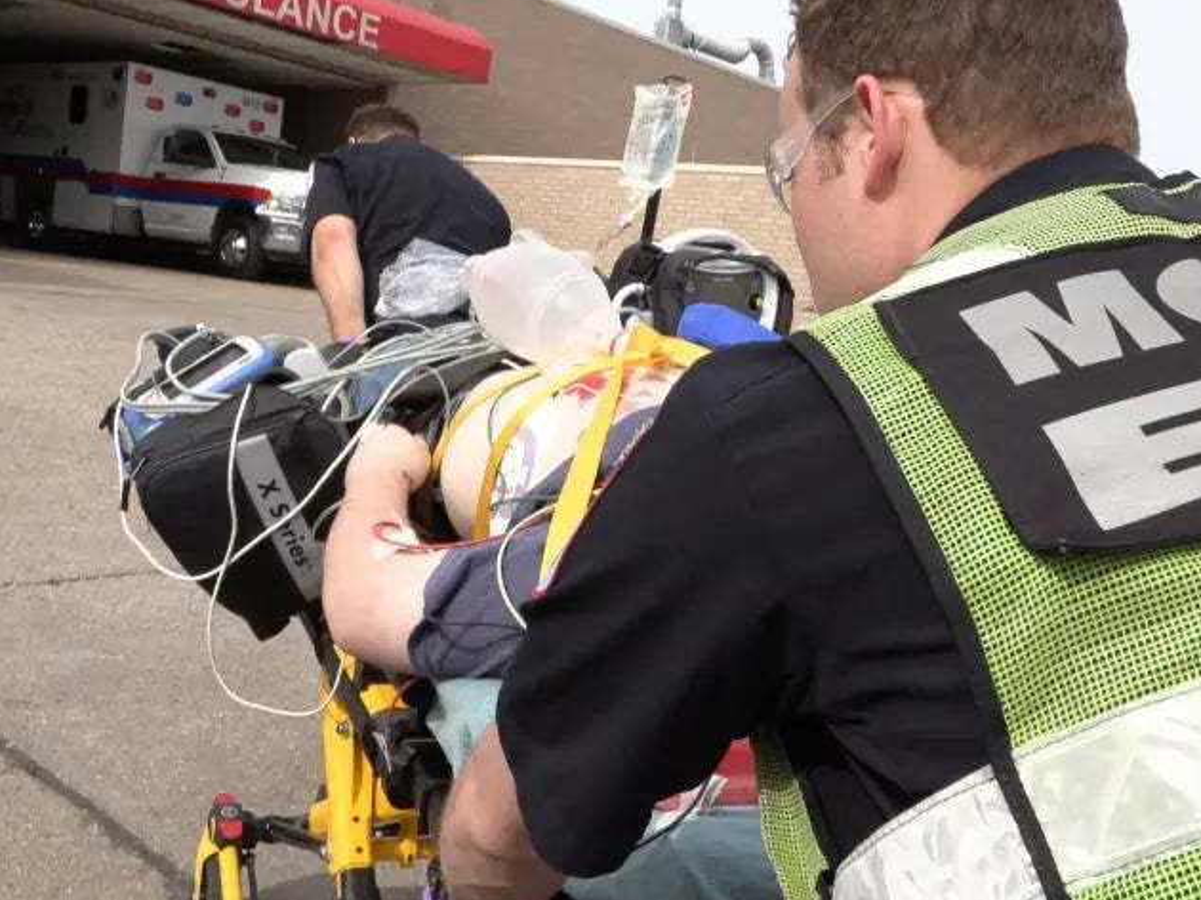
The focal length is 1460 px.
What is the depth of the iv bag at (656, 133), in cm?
298.6
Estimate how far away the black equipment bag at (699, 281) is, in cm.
268.0
